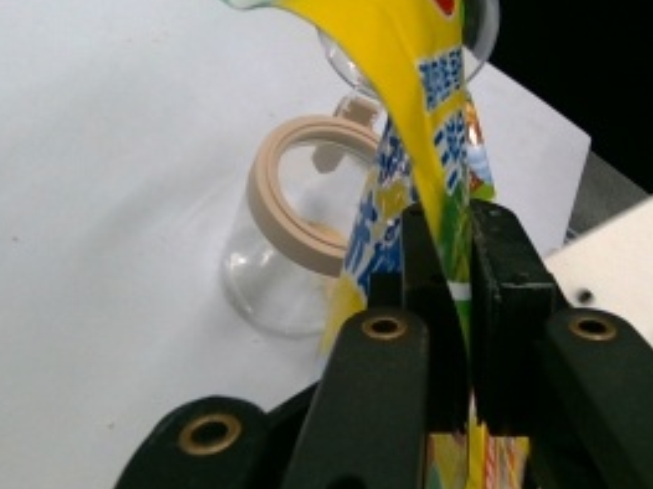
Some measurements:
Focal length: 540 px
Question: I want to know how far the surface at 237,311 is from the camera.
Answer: ~11.7 inches

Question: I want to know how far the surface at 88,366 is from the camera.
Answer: ~10.3 inches

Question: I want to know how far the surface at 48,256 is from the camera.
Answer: ~11.1 inches

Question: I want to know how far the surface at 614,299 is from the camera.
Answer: ~6.1 inches

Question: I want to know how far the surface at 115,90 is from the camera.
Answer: ~13.6 inches

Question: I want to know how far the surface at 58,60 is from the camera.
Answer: ~13.5 inches

